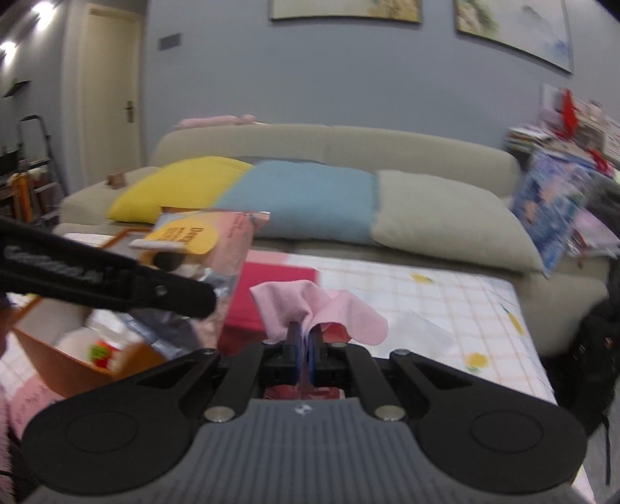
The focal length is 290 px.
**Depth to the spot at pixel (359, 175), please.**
846 millimetres.

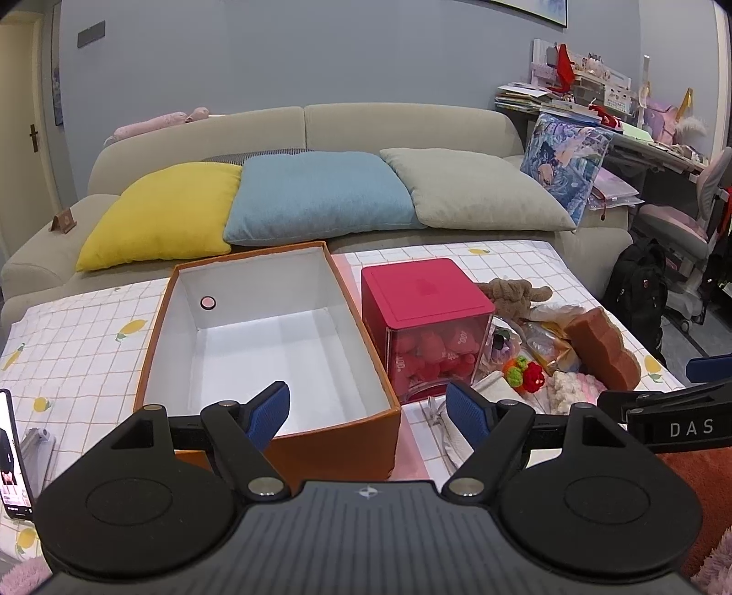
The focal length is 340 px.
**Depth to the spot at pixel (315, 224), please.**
683 millimetres.

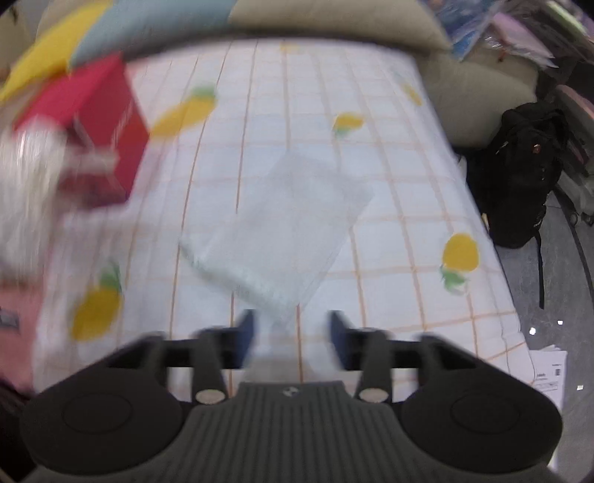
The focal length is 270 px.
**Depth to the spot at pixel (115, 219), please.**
239 millimetres.

